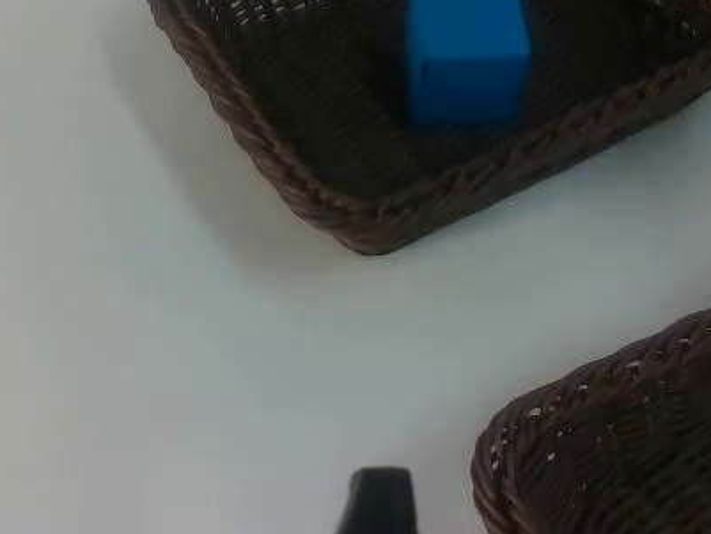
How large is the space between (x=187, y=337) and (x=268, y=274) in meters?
0.049

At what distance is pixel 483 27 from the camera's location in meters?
0.496

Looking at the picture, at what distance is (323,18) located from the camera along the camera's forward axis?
56.9cm

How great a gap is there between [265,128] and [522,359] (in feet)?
0.497

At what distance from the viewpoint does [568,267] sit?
0.510 m

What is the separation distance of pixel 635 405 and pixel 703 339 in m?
0.036

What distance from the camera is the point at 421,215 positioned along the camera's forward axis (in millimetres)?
446

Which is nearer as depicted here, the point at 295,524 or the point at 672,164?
the point at 295,524

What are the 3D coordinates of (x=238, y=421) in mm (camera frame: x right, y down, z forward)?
(-50, 65, 461)

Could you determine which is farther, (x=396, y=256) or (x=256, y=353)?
(x=396, y=256)

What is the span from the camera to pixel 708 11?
56.6cm

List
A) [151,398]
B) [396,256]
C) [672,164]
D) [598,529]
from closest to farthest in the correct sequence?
[598,529] → [151,398] → [396,256] → [672,164]

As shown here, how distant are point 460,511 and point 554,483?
0.151 ft

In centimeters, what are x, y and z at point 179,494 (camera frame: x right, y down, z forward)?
(-7.1, 9.2, 44.2)

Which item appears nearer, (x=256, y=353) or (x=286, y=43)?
(x=256, y=353)

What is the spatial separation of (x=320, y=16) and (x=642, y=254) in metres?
0.205

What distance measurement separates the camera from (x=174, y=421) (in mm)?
460

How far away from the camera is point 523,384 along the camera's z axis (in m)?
0.476

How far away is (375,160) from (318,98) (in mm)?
48

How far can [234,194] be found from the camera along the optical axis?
1.727ft

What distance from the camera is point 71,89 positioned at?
1.834 ft

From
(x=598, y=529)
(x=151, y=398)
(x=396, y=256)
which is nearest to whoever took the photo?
(x=598, y=529)

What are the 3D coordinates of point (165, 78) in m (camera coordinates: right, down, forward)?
(-0.099, -0.098, 0.565)
